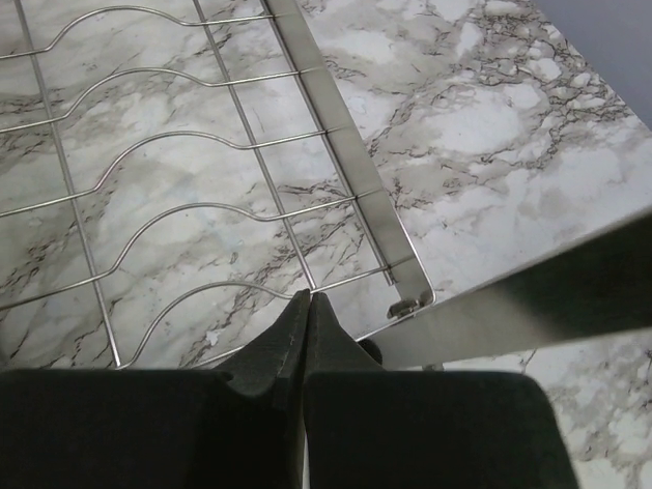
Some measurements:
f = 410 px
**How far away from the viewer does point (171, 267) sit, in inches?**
It's about 8.5 inches away.

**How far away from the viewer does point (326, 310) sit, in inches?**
It's about 4.8 inches away.

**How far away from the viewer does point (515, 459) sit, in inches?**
It's about 1.2 inches away.

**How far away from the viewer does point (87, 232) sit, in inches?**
It's about 8.4 inches away.

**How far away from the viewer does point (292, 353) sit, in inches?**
It's about 3.5 inches away.

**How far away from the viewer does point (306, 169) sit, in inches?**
It's about 10.0 inches away.

